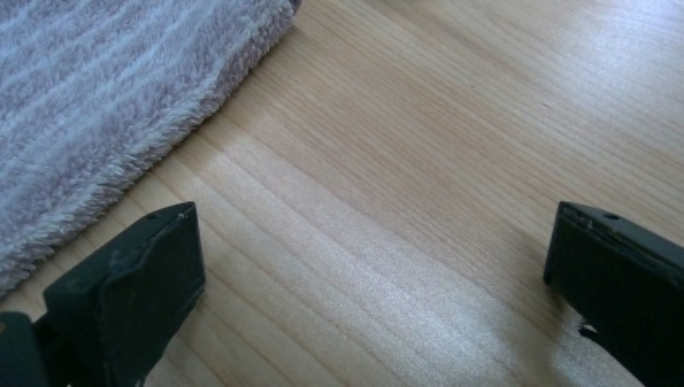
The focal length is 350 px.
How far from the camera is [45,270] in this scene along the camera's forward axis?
0.099 m

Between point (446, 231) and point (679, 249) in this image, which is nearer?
point (679, 249)

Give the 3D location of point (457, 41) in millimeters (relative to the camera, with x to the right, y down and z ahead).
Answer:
(45, -60, 137)

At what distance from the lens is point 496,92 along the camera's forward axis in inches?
4.94

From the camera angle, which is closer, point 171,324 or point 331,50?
point 171,324

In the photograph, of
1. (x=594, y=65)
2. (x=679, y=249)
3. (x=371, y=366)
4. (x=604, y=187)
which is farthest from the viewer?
(x=594, y=65)

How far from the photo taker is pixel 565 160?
0.113 meters

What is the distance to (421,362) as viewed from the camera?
0.088 m

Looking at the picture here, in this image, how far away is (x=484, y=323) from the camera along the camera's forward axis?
9.2 cm

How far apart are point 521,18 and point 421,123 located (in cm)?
7.0

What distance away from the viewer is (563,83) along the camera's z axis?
0.127 meters

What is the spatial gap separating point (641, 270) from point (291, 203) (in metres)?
0.083

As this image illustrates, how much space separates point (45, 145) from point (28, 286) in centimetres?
4.0

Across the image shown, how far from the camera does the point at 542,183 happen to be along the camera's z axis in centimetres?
11.0

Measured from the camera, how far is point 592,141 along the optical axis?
0.116 m

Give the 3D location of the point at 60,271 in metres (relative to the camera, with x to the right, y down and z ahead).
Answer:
(-0.080, 0.022, 0.099)

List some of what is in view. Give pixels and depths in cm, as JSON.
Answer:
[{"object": "towel", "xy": [104, 97], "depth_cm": 10.9}]

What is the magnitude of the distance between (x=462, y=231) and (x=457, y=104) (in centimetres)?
4.8
